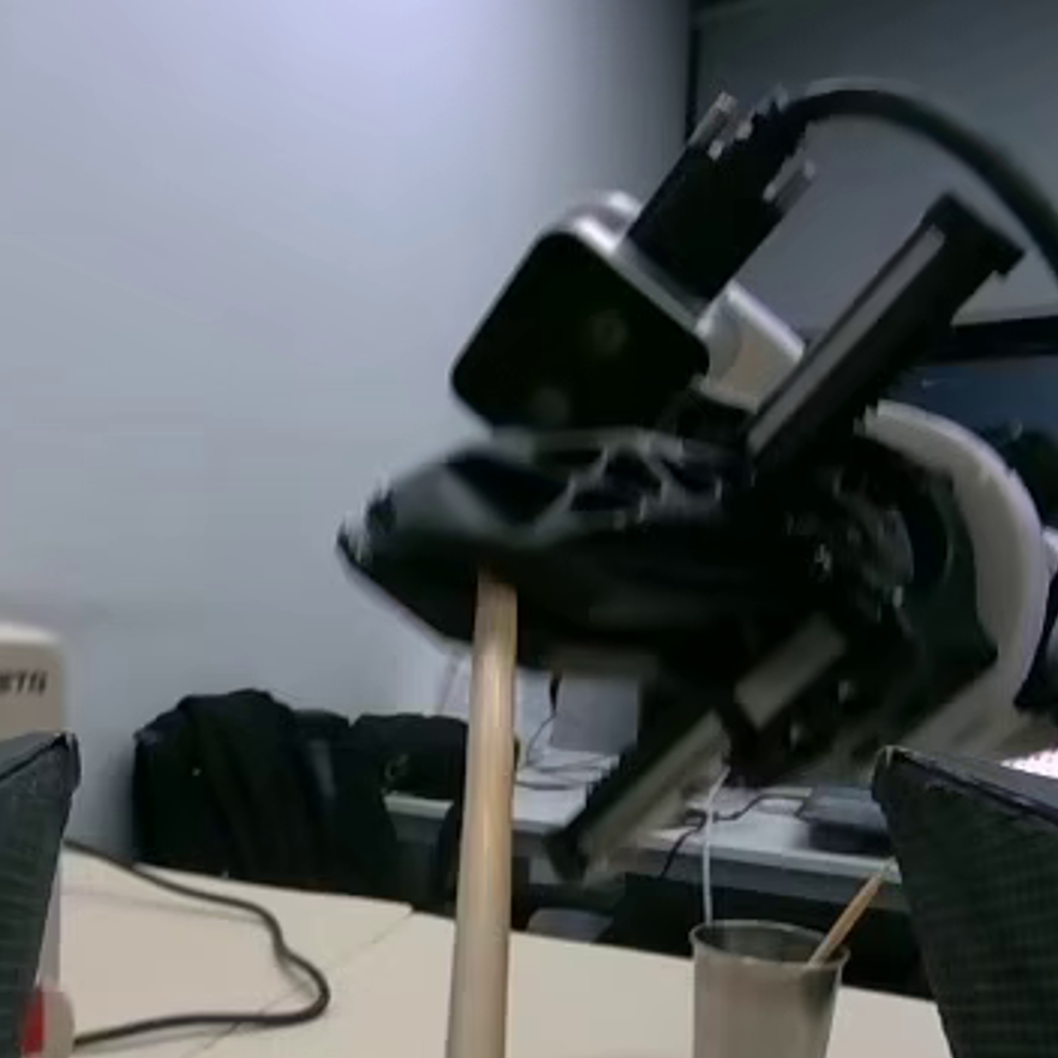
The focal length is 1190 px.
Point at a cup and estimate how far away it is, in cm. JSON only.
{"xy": [761, 1017], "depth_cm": 46.4}
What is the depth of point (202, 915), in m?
0.747
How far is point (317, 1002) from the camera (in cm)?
59.5
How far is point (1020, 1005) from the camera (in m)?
0.081
